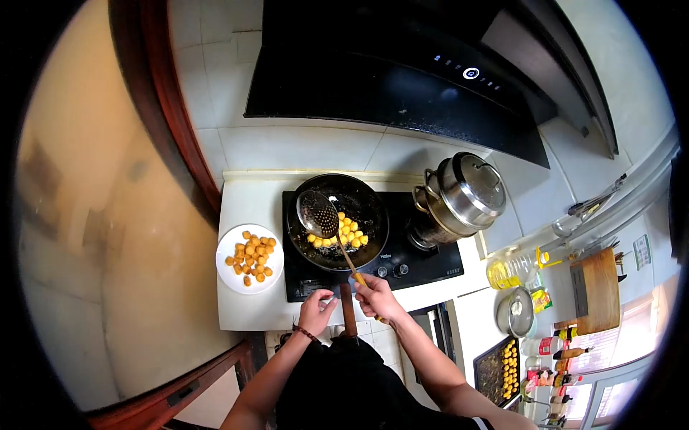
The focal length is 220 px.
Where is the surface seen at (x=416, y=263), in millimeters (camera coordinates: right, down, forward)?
(283, 225, 889)

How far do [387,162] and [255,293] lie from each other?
0.745 metres

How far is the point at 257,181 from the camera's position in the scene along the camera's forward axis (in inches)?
31.94

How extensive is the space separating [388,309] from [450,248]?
0.623m

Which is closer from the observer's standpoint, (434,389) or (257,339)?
(434,389)

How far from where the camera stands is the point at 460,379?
311 millimetres

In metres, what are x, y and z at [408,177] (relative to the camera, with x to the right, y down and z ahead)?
(0.283, -0.157, 1.032)

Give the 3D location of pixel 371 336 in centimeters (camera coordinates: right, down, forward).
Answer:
(15.5, 89.8, 137.5)

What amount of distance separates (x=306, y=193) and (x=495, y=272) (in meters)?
0.943

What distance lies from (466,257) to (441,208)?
0.463m

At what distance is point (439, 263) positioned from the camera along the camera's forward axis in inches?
34.55

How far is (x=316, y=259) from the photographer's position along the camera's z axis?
67.6cm

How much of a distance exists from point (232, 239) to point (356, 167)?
0.571 meters

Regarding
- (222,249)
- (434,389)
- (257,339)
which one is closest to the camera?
(434,389)

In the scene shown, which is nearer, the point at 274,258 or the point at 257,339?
the point at 274,258

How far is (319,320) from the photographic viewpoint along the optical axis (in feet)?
1.538

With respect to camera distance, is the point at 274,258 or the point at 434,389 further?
the point at 274,258

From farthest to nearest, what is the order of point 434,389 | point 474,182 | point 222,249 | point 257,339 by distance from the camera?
1. point 257,339
2. point 222,249
3. point 474,182
4. point 434,389

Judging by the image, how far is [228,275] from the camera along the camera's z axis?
0.654 meters

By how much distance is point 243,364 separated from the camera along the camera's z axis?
3.497 ft

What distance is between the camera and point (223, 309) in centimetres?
60.2

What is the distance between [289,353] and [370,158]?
0.742 meters

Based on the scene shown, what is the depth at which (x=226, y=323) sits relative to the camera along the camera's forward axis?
1.926 feet
